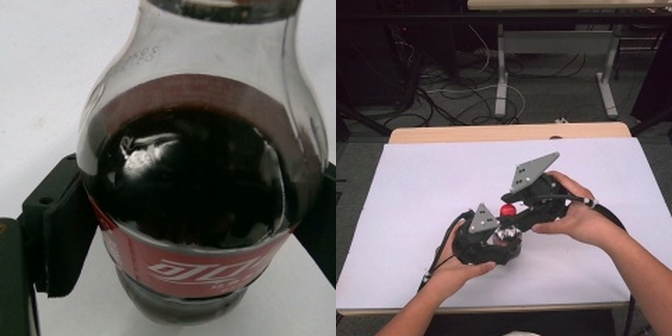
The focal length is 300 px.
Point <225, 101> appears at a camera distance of 6.8cm.
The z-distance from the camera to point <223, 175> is 6.9cm.
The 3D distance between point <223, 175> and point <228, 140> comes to 0.8cm.
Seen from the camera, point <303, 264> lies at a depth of 18.8cm.
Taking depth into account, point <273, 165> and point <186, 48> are 3.3cm apart.
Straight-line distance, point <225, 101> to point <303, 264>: 15.8cm.
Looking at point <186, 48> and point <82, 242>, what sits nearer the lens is point <186, 48>.
